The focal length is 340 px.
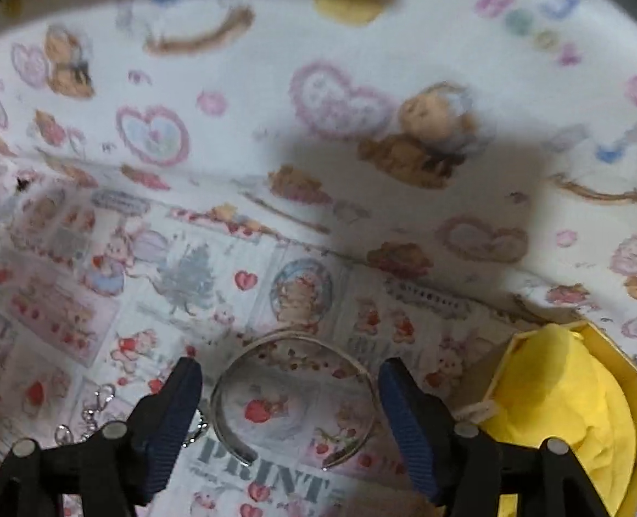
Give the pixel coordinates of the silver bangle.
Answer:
(294, 395)

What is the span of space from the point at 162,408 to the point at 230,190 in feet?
0.29

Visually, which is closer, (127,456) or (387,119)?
(127,456)

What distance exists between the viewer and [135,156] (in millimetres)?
125

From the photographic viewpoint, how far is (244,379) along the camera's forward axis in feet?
0.42

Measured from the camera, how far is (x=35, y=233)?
5.97 inches

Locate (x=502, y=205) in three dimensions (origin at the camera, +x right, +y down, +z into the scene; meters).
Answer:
(0.060, -0.018, 0.097)

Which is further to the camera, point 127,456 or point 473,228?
point 473,228

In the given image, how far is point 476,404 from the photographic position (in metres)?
0.10

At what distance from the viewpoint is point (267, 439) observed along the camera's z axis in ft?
0.39

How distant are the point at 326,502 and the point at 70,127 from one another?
0.647ft

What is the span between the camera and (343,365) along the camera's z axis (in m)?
0.14

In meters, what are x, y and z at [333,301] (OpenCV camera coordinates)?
(0.007, 0.019, 0.149)

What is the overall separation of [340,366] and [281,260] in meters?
0.06

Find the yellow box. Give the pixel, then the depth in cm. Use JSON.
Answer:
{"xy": [563, 417], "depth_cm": 10.8}

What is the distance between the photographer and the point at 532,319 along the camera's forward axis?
0.15 metres

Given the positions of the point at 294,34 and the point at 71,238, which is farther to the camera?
the point at 71,238

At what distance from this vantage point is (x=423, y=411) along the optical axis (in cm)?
8.3
